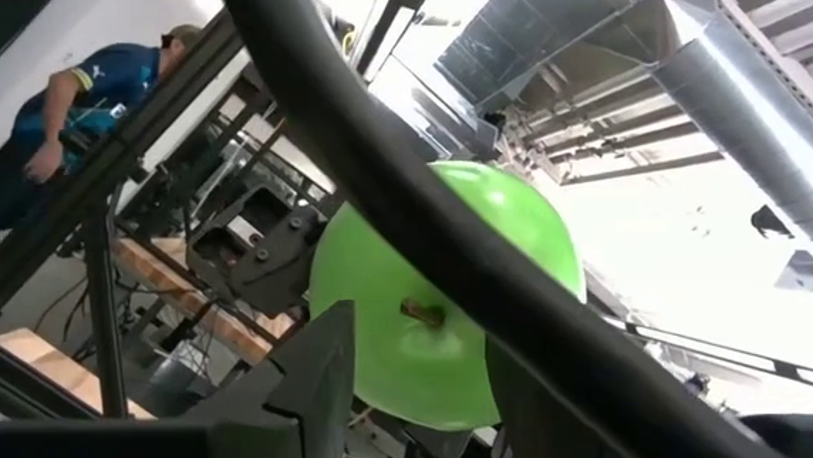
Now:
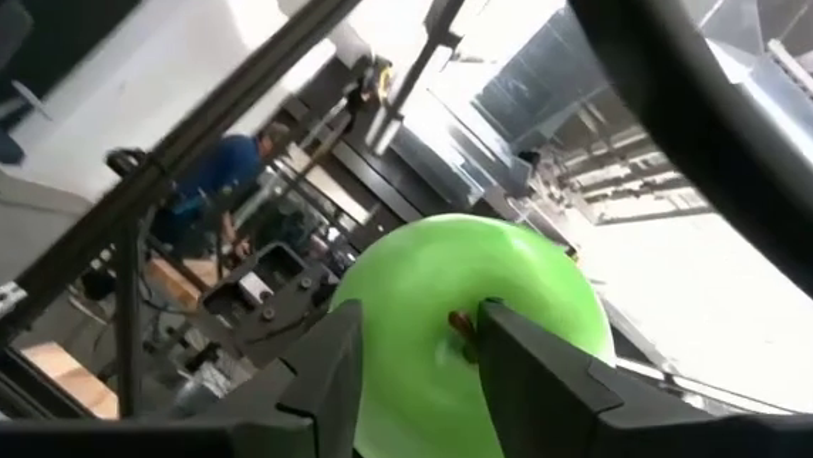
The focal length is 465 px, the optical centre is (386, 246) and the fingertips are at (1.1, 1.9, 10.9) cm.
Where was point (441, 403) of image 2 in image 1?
[425, 357]
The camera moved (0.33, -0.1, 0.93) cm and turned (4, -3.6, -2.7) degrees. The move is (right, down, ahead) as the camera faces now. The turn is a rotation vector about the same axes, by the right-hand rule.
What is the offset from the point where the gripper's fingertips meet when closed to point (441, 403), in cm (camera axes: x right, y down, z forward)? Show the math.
Match in image 1: (425, 357)
Lens distortion: small
With the camera's turn undone = (425, 357) rotated by (-4, 3.6, 2.7) degrees = (449, 395)
Shift in x = 449 - 441 = 8 px, too small to triangulate
Depth: about 10.6 cm
Right of the camera = (x - centre x) * depth / focal length = (441 - 386) * 10.6 / 465 = 1.3 cm
Down from the camera = (y - centre y) * depth / focal length = (403 - 246) * 10.6 / 465 = 3.6 cm
Offset = (right, down, depth) - fingertips = (1.3, 3.6, 10.6) - (1.1, 1.9, 10.9) = (0.2, 1.7, -0.3) cm
Is that point where the fingertips would close? maybe
